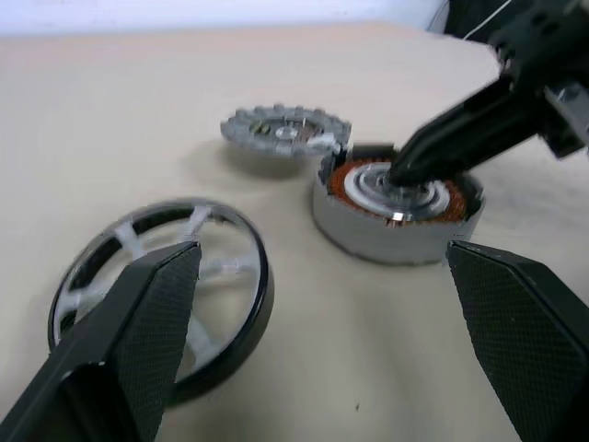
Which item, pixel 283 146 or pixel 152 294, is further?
pixel 283 146

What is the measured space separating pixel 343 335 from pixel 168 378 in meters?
0.084

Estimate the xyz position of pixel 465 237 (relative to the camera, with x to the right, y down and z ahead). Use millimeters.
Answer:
(86, 7, 179)

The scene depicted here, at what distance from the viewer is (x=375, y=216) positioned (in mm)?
181

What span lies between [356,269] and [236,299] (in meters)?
0.061

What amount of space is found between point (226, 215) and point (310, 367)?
0.225 feet

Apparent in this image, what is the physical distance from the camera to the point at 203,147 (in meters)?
0.275

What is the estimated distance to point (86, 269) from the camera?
5.56 inches

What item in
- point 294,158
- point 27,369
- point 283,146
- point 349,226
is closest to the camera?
point 27,369

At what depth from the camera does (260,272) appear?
0.437 ft

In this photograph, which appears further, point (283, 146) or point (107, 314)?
point (283, 146)

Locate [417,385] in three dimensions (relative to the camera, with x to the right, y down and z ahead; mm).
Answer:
(45, 58, 128)

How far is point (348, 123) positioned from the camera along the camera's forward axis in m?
0.258

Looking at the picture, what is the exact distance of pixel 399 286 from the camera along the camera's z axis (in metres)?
0.171

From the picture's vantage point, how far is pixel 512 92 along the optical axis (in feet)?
0.494

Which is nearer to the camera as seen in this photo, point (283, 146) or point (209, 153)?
point (283, 146)

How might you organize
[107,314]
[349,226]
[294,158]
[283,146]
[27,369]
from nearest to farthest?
[107,314], [27,369], [349,226], [283,146], [294,158]

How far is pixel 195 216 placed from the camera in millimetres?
155

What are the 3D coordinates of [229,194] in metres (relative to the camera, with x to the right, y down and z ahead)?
(-0.039, -0.017, 0.228)

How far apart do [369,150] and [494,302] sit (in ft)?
0.538

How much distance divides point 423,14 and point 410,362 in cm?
98.7

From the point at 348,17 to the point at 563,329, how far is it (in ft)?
3.001

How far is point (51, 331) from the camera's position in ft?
0.397
